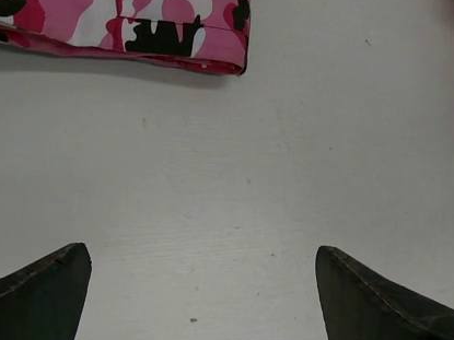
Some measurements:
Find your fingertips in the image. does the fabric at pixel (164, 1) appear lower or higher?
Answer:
In the image, the fabric at pixel (164, 1) appears higher than the fingertips.
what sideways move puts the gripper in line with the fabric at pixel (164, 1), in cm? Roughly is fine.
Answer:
5 centimeters to the left to line up with the fabric at pixel (164, 1).
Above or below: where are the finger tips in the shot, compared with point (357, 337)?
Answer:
The finger tips appear above point (357, 337) in the shot.
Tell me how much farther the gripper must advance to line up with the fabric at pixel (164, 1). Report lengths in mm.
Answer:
About 320 millimeters along the axis.
